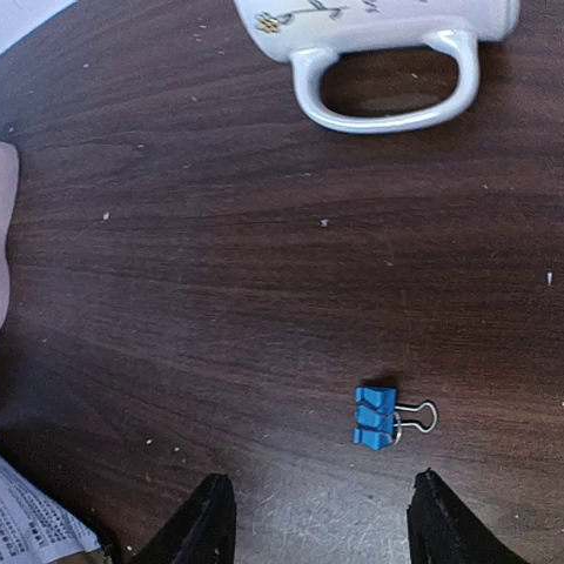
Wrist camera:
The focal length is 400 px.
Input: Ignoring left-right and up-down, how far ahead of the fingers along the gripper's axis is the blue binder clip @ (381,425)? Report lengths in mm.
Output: Estimated 60 millimetres.
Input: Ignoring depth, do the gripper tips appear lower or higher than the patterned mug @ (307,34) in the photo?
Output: In the photo, the gripper tips appear lower than the patterned mug @ (307,34).
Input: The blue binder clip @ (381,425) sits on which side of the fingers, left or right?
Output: Right.
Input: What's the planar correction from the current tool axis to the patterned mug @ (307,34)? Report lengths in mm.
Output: Move the gripper 6 millimetres left and 124 millimetres up.
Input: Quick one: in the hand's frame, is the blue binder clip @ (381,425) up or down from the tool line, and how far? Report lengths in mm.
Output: It's 35 millimetres down in the gripper's frame.
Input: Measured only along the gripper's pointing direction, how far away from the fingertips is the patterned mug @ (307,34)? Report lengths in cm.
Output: About 12.2 centimetres.
